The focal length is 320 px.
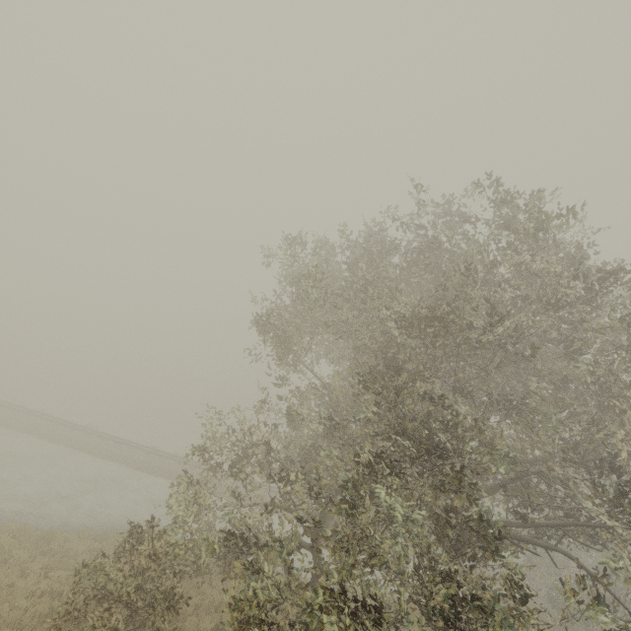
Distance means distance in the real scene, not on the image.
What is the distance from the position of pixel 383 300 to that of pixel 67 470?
24.8 m

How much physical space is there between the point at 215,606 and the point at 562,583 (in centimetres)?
1145

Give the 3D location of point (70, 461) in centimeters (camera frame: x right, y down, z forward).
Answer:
(-1787, 1068, 2302)

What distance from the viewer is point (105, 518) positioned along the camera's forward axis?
16188 millimetres

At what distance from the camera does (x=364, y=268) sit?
32.5ft

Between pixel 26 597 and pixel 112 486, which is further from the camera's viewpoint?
pixel 112 486

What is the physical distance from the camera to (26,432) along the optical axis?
25.9 m

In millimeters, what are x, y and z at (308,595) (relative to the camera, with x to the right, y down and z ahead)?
(-194, 7330, 8273)

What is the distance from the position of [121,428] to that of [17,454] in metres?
20.5

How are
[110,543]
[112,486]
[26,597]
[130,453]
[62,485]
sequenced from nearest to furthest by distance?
[26,597]
[110,543]
[62,485]
[112,486]
[130,453]

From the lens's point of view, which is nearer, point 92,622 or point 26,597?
point 92,622

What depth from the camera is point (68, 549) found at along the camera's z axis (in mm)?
12414

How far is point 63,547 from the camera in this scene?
1212 centimetres

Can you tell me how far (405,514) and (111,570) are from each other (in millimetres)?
7781

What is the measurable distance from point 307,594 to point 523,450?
22.0 ft

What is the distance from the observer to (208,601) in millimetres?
11477

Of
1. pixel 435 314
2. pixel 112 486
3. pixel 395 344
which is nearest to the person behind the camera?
pixel 435 314

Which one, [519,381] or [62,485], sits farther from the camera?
[62,485]

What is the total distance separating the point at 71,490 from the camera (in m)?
18.3

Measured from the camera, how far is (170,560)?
897cm
